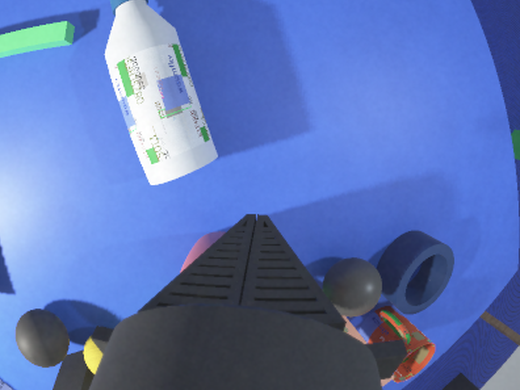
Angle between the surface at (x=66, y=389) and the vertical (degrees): 0 deg
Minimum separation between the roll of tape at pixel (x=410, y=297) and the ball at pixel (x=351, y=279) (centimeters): 2.4 centimetres
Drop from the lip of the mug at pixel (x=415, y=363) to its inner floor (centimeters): 9.0 centimetres
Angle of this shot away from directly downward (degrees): 20 deg
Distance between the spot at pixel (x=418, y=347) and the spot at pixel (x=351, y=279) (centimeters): 14.3 centimetres
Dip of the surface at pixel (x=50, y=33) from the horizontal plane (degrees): 0 deg
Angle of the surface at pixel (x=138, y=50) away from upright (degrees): 89 deg
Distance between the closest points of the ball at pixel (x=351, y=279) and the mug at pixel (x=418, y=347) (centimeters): 4.6 centimetres
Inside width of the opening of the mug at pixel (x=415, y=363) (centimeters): 6.9 centimetres
